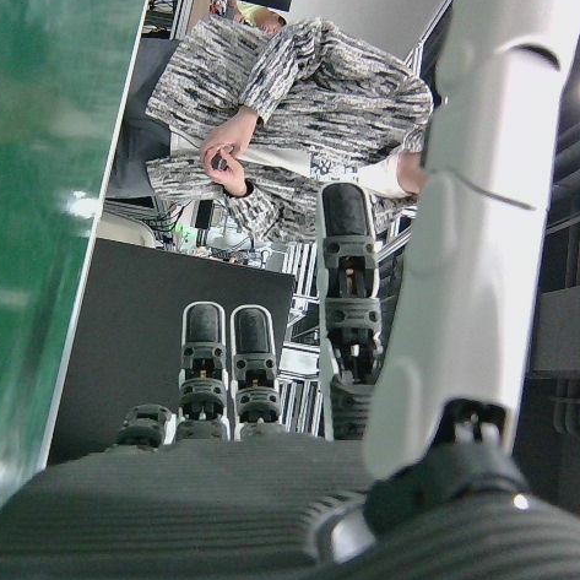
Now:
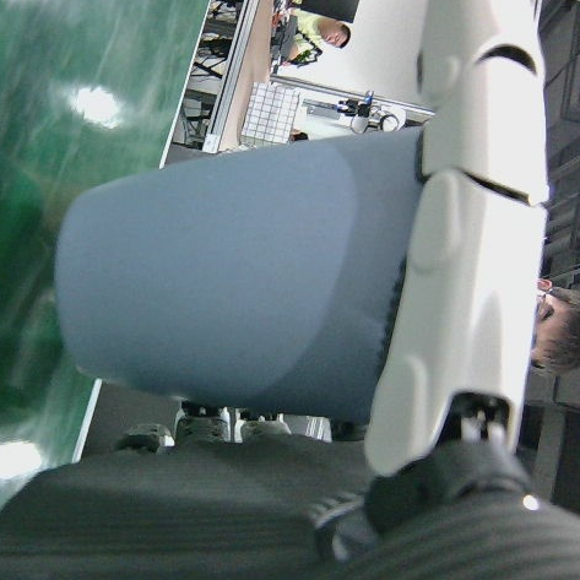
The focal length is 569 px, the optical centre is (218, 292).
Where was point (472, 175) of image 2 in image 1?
moved
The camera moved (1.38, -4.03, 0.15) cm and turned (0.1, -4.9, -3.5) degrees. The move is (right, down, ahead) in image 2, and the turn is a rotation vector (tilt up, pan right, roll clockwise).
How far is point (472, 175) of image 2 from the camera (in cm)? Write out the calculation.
In image 1: it moved, so can't triangulate
Depth by eye: about 8.8 cm
